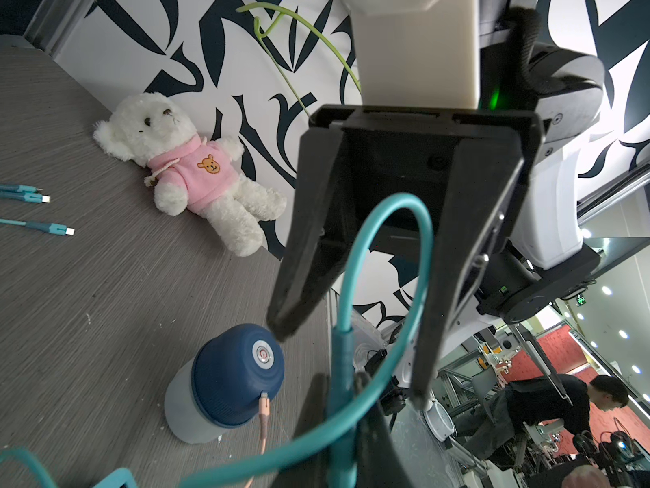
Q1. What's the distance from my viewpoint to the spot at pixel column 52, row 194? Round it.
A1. Around 0.35 m.

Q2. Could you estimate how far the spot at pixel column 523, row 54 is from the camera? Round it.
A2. Estimated at 0.15 m.

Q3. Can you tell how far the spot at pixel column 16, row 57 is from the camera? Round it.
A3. Approximately 0.42 m.

